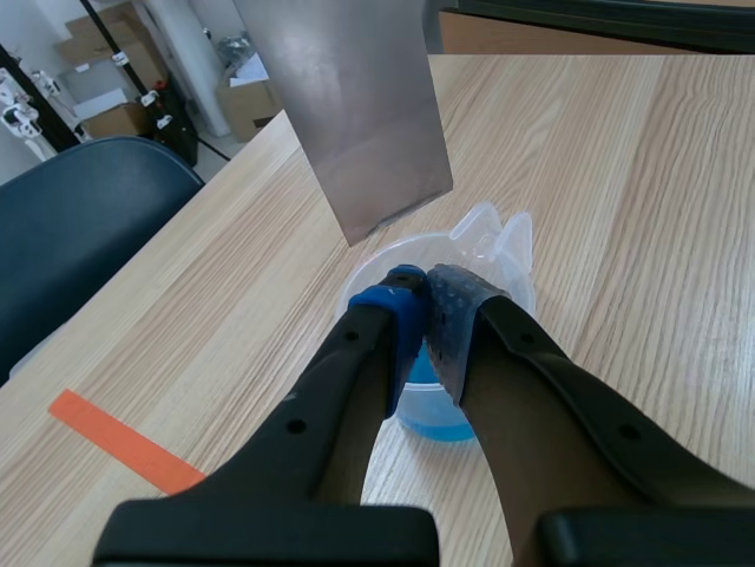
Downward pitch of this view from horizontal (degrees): 47
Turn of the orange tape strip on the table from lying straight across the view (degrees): 29
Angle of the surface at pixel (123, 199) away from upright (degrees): 30
